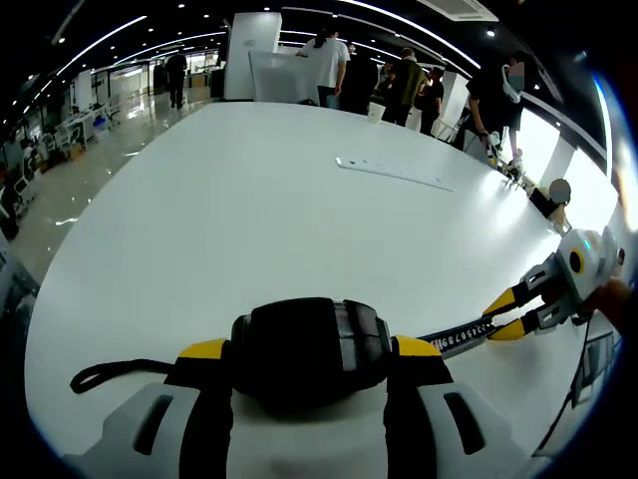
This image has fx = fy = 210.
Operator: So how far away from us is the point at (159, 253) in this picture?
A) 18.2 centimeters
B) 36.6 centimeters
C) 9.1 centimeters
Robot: A)
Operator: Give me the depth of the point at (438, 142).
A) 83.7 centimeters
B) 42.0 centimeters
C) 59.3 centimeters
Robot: A)
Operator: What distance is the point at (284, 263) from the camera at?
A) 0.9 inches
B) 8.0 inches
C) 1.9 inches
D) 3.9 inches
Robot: B)
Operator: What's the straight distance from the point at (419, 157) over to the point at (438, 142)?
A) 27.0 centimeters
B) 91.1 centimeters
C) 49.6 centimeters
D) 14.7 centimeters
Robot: C)
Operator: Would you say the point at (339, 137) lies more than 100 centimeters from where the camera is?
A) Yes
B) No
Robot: B)
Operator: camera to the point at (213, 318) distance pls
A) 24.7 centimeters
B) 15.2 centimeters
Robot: B)
